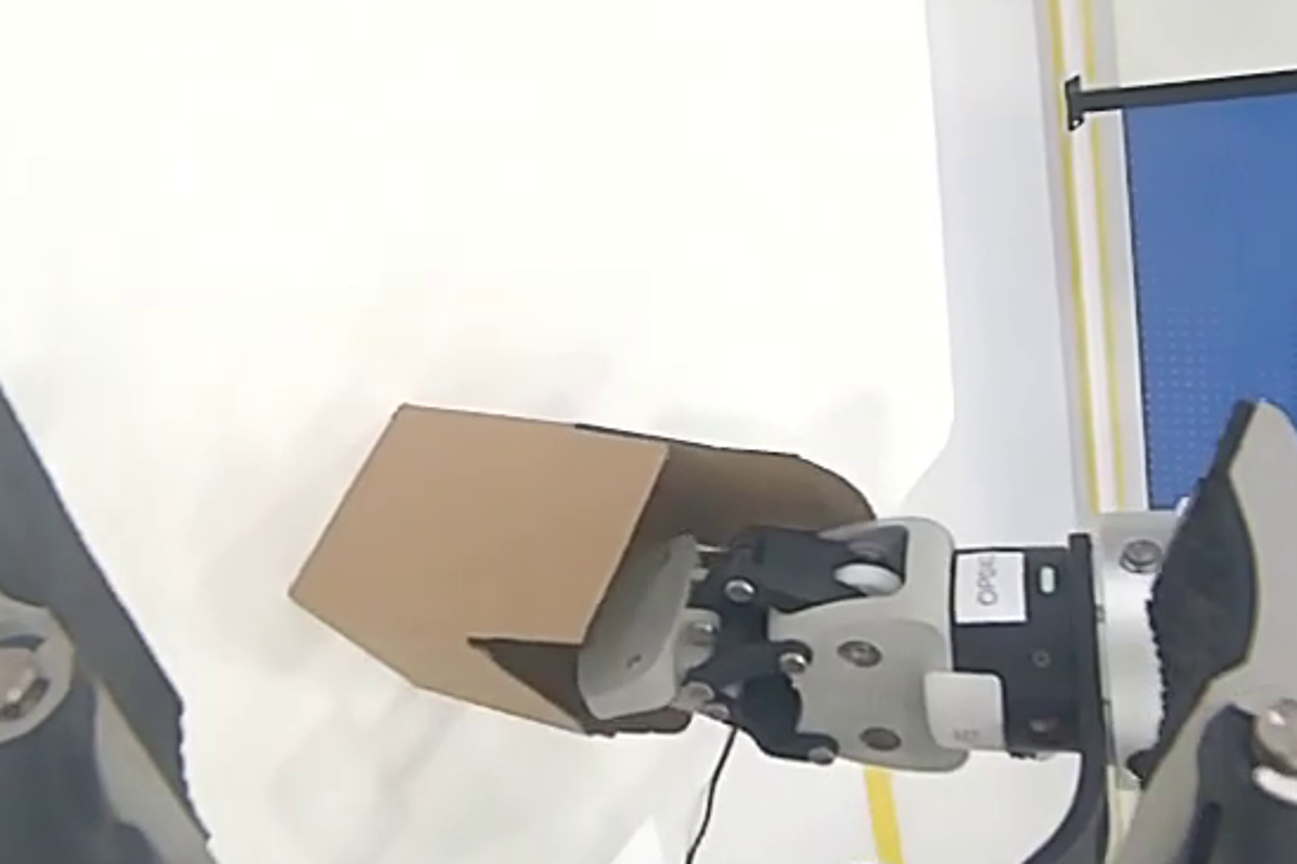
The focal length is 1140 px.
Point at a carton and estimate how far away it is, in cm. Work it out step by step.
Location: (476, 566)
Edge pixels: (553, 721), (594, 428)
Apparent size = √((594 − 553)² + (721 − 428)²) = 296 px
True size ≈ 9.1 cm
Distance = focal length × true size / apparent size = 1140 × 9.1 / 296 = 35.0 cm
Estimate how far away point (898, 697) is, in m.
0.308
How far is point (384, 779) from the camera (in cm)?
41.8
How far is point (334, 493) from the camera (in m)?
0.389
